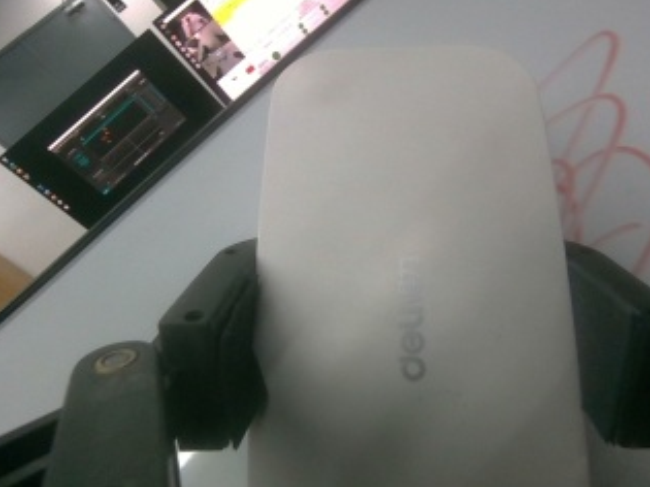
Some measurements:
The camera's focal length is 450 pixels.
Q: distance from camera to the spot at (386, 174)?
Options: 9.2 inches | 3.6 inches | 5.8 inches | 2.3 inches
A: 3.6 inches
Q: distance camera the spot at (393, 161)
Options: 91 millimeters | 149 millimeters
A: 91 millimeters
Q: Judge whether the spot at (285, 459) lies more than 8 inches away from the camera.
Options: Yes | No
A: No
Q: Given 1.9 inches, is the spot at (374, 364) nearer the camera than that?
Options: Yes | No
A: No
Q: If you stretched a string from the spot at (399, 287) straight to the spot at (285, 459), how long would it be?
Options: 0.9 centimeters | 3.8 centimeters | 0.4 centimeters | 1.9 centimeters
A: 3.8 centimeters
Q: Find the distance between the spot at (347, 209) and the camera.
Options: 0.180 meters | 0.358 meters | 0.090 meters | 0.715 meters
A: 0.090 meters
